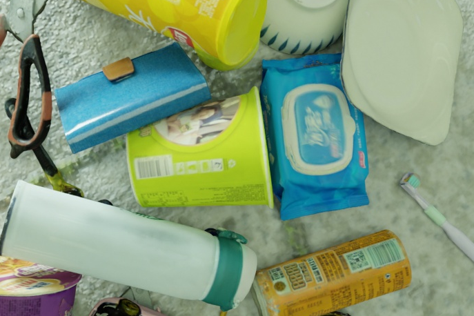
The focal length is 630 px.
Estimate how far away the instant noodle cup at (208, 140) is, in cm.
58.0
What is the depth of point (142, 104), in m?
0.559
